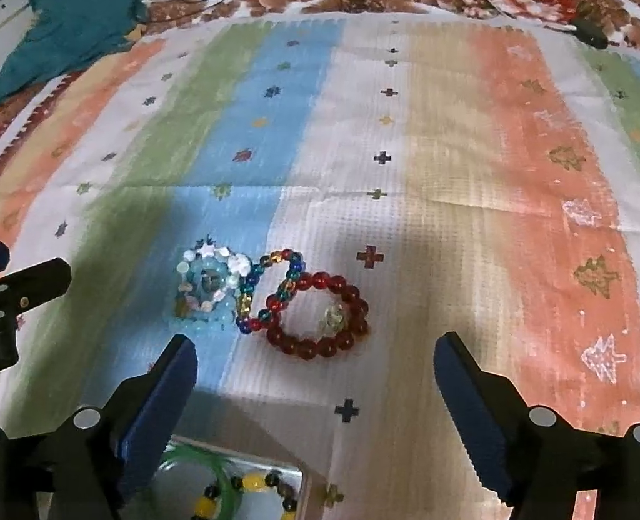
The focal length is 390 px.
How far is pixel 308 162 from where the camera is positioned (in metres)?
0.355

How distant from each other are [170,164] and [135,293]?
0.160 metres

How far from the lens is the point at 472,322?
25.0cm

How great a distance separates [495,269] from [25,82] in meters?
0.958

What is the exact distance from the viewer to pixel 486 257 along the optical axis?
0.897 feet

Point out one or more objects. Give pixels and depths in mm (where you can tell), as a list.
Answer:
- green bangle [198, 500]
- teal cloth [85, 6]: 635 mm
- striped cloth [448, 187]: 315 mm

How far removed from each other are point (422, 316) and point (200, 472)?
183 mm

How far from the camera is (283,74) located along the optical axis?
0.457 meters

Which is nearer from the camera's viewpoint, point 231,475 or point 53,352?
point 231,475

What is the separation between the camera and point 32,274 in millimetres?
137

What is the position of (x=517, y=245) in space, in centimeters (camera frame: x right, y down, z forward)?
(15.6, -1.0, 27.6)

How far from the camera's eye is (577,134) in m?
0.339

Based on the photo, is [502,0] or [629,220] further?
[502,0]

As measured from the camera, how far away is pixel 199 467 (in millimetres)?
215

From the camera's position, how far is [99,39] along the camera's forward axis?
0.625 m

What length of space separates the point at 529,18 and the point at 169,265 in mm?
679

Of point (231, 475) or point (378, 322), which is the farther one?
point (378, 322)

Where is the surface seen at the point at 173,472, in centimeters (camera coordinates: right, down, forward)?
(-9.7, 14.1, 21.4)
